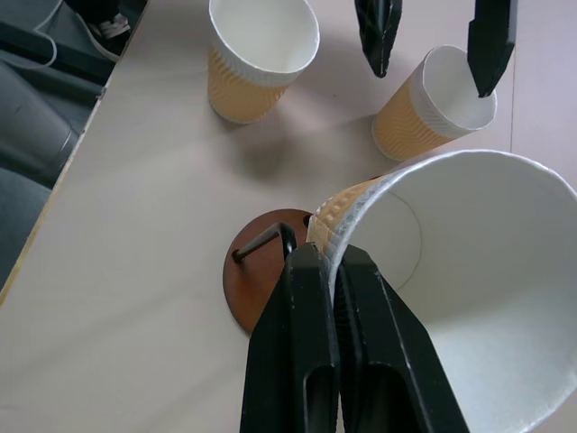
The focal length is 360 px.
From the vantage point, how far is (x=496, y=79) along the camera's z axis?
21.0 centimetres

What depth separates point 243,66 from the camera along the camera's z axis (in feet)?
0.73

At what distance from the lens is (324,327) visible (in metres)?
0.06

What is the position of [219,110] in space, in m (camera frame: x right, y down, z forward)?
(-0.052, -0.086, 0.288)

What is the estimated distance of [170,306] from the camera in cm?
24.8

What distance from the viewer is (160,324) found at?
0.799ft

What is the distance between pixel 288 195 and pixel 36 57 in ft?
3.02

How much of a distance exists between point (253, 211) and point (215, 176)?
4.1 centimetres

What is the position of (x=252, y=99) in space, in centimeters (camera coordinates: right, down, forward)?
(-2.3, -8.5, 25.9)

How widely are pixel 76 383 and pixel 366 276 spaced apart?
227 millimetres

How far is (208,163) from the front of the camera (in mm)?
282

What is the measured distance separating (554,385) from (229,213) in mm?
223

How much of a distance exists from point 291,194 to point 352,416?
245 mm

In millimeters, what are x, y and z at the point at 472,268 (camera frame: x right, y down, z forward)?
(70, 19, 131)

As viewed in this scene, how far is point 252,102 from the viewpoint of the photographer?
0.26m

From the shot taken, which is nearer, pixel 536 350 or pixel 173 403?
pixel 536 350

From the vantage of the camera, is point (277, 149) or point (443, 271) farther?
point (277, 149)

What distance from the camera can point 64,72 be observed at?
886 mm

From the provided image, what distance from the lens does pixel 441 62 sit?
0.975 ft

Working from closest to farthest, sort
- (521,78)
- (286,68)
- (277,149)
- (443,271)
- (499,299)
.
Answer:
(499,299), (443,271), (286,68), (277,149), (521,78)

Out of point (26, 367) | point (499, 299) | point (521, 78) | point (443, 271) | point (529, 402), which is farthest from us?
point (521, 78)

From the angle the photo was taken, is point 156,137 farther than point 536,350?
Yes

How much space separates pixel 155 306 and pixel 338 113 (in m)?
0.23
